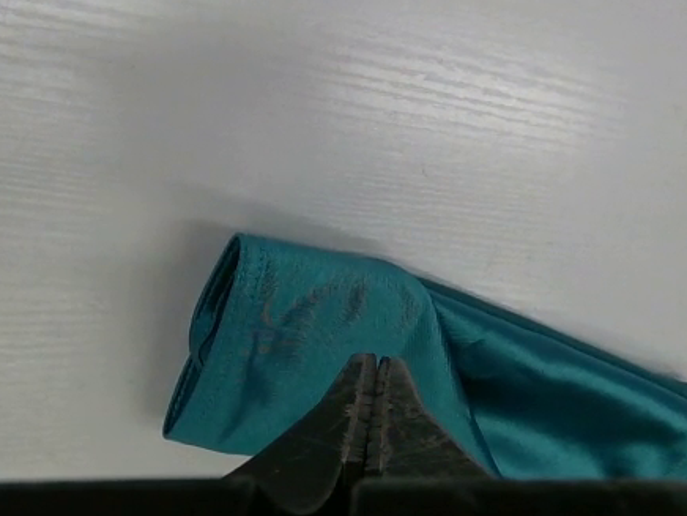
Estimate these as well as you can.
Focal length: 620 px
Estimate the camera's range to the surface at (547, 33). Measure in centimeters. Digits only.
23.3
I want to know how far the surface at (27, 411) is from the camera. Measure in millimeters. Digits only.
220
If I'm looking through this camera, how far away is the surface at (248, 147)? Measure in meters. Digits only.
0.216
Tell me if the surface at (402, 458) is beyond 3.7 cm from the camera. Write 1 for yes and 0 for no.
1
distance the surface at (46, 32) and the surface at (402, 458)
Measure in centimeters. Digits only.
17.2
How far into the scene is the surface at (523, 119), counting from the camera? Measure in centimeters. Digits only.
24.0
